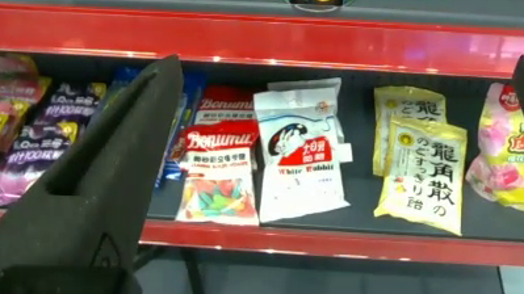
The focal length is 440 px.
- What would the coordinates of the white packet be in the camera's reference frame (x right, y down, z forward), in centimeters?
= [-3.3, 4.0, 74.9]
